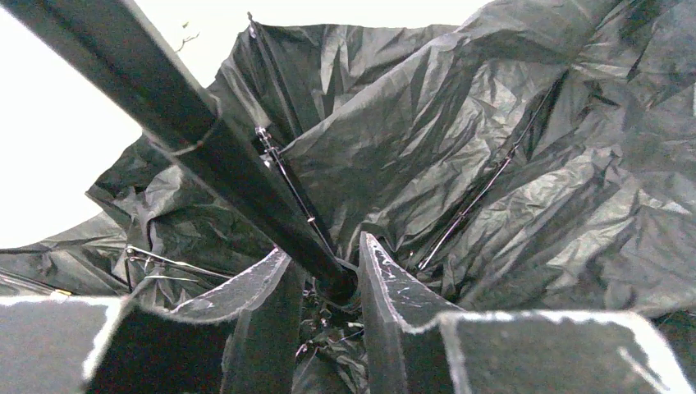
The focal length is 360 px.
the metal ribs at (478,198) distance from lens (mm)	267
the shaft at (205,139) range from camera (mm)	53
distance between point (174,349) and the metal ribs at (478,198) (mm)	254
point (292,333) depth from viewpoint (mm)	116
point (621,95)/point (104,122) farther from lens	point (104,122)
